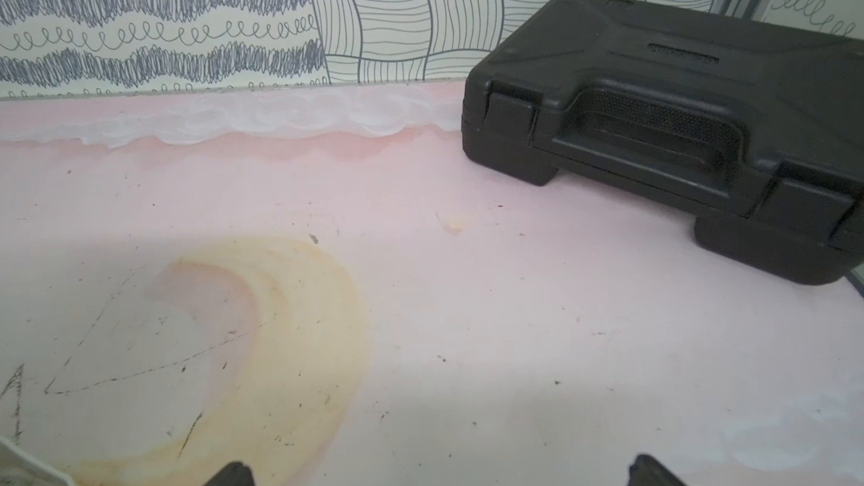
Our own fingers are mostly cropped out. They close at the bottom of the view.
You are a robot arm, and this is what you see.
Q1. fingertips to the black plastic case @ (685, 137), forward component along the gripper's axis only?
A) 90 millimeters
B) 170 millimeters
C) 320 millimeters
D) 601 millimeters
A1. B

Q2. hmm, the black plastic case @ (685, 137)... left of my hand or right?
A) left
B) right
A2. B

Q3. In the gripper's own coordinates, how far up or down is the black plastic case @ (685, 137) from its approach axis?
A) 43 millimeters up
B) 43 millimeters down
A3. A

